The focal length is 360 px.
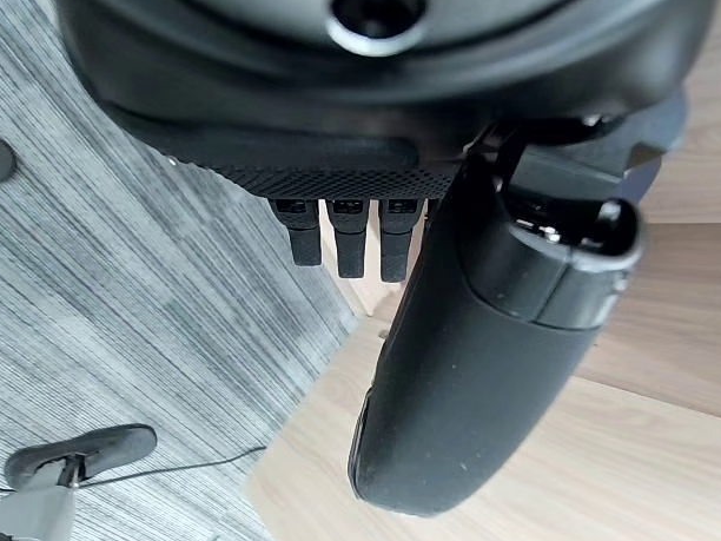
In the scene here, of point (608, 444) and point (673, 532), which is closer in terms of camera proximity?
point (673, 532)

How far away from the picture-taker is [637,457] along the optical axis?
333 millimetres

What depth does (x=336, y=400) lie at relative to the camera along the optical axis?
23.77 inches

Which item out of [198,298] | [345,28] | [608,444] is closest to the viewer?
[345,28]

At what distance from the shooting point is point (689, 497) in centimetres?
29.3

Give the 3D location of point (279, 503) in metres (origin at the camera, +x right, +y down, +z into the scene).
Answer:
(-0.121, 0.351, 0.533)

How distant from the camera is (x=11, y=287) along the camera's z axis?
19.40 inches

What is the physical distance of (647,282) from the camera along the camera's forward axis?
46.2 centimetres

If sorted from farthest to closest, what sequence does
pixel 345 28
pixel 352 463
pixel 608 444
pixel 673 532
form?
1. pixel 608 444
2. pixel 673 532
3. pixel 352 463
4. pixel 345 28

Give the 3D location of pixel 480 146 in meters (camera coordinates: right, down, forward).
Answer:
(0.019, -0.020, 0.057)

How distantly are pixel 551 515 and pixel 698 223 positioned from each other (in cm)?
47.5

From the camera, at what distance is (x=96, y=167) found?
20.93 inches

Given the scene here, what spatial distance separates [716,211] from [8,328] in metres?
0.994

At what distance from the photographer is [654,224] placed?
1.700 feet

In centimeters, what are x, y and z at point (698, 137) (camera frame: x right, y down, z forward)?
(44.5, -17.6, 45.8)

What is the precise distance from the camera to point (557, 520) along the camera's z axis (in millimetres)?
335

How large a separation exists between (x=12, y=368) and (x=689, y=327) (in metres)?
0.868

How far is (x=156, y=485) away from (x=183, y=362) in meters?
0.220

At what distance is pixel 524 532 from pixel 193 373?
55.6 cm

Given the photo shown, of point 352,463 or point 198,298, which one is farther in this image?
point 198,298

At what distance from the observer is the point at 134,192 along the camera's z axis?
0.562 m

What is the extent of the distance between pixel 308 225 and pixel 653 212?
24.66 inches

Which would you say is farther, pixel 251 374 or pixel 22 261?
pixel 251 374
